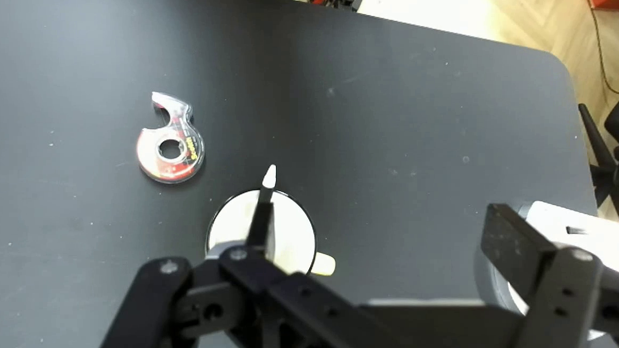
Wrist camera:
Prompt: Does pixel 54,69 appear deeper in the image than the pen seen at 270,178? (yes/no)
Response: Yes.

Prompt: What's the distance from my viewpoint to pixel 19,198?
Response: It's roughly 35.4 cm from the lens.

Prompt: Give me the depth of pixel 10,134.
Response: About 36.3 cm.

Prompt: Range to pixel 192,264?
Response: 39.1 cm.

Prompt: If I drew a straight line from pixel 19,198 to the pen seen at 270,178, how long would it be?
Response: That's roughly 23.3 cm.

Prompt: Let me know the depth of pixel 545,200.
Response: 56.4 cm, roughly.

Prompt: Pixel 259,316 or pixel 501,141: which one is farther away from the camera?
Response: The farther one is pixel 501,141.

